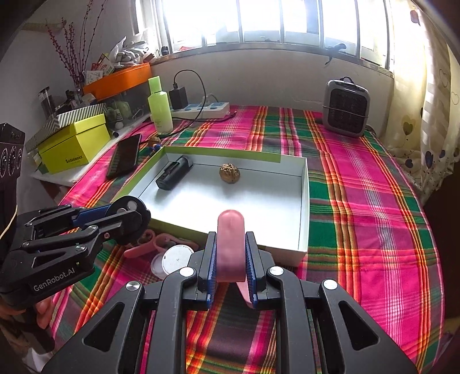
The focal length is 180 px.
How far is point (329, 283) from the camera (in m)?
0.07
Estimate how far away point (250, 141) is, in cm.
34.0
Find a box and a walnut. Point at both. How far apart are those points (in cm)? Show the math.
Box: pixel (270, 194), depth ≈ 23.5 cm
Walnut: pixel (229, 172), depth ≈ 24.3 cm
Difference across the image ≈ 6.4 cm
Depth difference = 24.3 − 23.5 = 0.8 cm
Straight-line distance = √(difference across the image² + depth difference²) = √(6.4² + 0.8²) = 6.4 cm
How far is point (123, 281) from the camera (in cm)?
16.1
